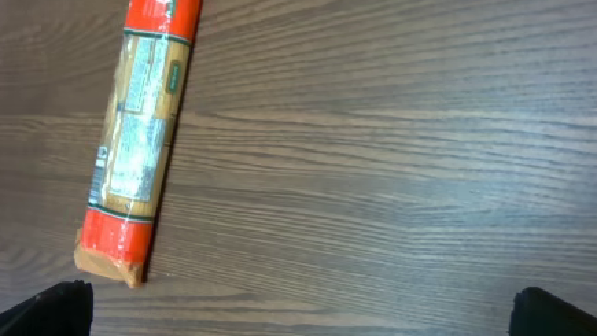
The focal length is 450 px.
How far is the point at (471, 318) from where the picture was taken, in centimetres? Maybe 32.3 centimetres.
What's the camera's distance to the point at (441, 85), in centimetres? I'd estimate 34.6 centimetres.
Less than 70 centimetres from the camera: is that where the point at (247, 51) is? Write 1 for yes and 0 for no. 1
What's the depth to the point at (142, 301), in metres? About 0.456 metres from the camera.
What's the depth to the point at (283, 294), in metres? Looks like 0.388 metres.
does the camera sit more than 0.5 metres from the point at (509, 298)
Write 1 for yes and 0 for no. 0
